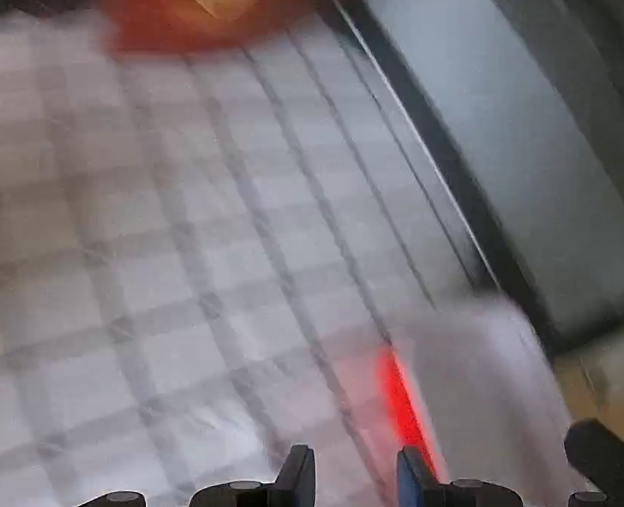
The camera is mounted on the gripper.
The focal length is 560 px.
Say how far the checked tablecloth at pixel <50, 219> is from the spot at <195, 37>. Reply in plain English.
Around 15.1 centimetres, point to point.
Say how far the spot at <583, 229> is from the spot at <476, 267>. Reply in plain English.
Around 9.2 centimetres, point to point.
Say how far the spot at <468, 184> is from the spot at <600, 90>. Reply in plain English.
Around 11.3 centimetres, point to point.
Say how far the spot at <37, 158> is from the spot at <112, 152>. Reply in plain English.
Around 4.1 centimetres, point to point.
